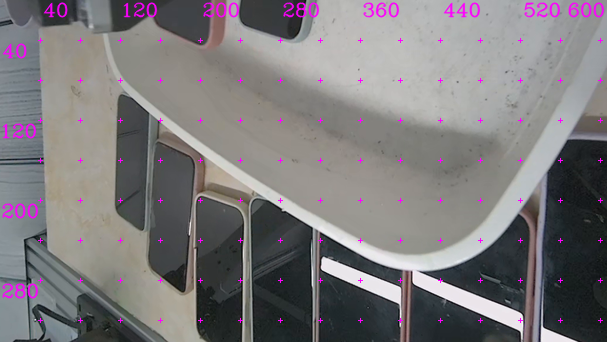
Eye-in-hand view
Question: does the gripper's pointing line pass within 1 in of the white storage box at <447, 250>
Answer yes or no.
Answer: No

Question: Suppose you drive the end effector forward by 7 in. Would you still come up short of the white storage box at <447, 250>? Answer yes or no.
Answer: No

